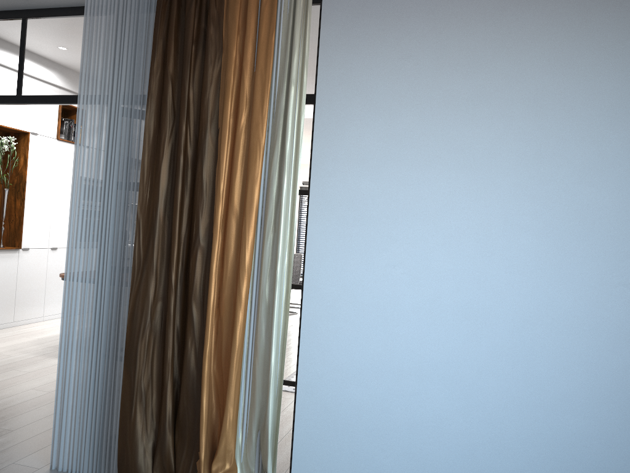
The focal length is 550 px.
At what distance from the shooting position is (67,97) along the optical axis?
133 inches

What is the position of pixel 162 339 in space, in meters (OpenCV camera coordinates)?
(-0.77, 0.59, 2.77)

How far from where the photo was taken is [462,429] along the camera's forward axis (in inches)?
98.6

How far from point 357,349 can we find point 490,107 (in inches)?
51.2

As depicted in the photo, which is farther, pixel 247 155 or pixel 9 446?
pixel 9 446

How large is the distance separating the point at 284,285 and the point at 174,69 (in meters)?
1.25

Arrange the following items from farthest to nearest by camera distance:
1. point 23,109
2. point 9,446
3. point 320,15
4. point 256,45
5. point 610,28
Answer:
point 23,109, point 9,446, point 320,15, point 256,45, point 610,28

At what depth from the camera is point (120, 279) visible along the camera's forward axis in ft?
9.64

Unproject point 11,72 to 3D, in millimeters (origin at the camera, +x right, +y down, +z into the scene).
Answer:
(-1962, -967, 3524)

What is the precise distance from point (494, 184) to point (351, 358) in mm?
1068

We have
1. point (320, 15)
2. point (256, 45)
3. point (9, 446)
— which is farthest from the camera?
point (9, 446)

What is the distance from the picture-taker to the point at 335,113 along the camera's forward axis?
8.90 ft

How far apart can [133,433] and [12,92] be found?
7.57ft

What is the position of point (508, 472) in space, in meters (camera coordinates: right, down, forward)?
(0.87, 1.12, 2.44)

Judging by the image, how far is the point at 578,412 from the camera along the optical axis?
2378 mm

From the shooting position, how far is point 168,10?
286cm

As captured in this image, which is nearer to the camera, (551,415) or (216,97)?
(551,415)

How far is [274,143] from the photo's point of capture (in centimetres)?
271

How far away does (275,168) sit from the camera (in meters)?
2.69

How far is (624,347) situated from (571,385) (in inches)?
10.8

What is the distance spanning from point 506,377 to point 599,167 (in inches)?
40.1

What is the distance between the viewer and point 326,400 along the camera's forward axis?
8.78 feet
